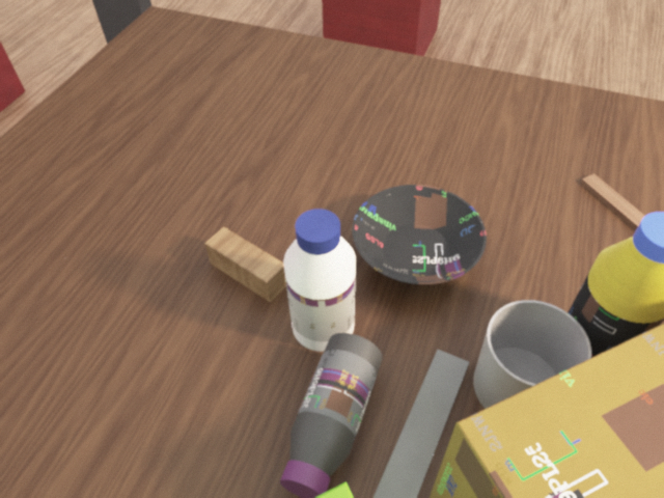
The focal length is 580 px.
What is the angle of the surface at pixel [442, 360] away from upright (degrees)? 90 deg
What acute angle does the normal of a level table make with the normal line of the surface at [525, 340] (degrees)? 88 deg
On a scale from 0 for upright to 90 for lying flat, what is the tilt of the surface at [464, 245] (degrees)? 48 deg
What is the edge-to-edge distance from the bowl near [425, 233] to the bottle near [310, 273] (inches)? 1.1 inches
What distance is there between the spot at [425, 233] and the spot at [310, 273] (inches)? 6.7 inches
